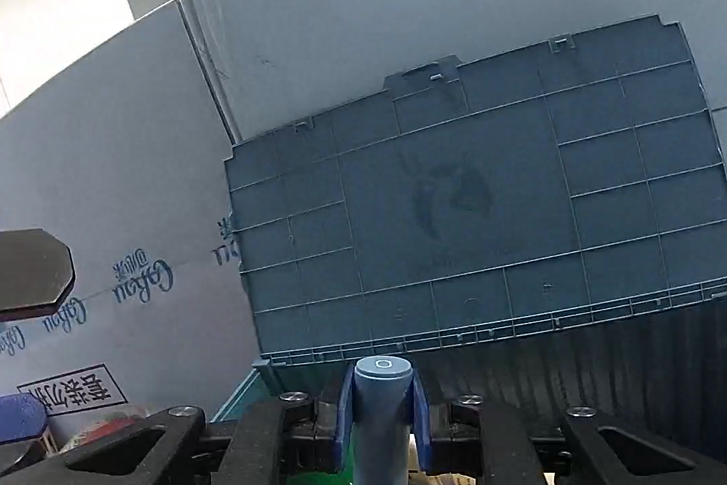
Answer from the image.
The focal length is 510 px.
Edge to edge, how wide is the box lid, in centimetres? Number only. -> 10.6
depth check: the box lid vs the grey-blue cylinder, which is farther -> box lid
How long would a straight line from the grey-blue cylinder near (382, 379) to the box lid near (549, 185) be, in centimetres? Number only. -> 9.8
